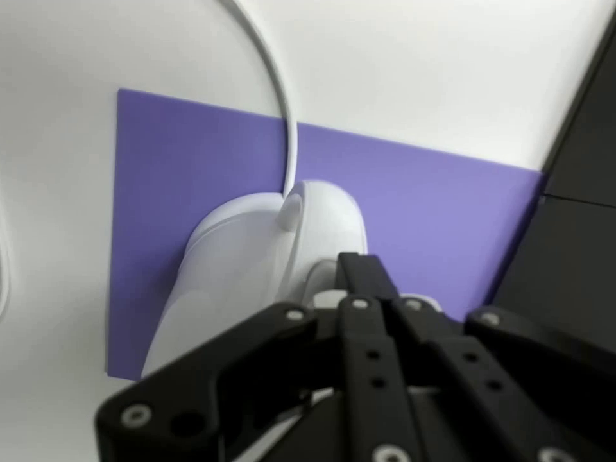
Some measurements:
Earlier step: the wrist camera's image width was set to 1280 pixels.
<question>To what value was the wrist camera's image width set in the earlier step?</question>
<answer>1280 pixels</answer>
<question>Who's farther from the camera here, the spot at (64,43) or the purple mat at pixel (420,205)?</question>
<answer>The purple mat at pixel (420,205).</answer>
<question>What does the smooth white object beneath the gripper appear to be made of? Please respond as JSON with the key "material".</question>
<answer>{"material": "plastic"}</answer>
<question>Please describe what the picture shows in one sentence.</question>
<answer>A black gripper is positioned over a smooth, rounded white object with a white cord, which rests on a purple rectangle on a white surface.</answer>
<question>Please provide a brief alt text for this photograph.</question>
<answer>Robot gripper above a white object</answer>
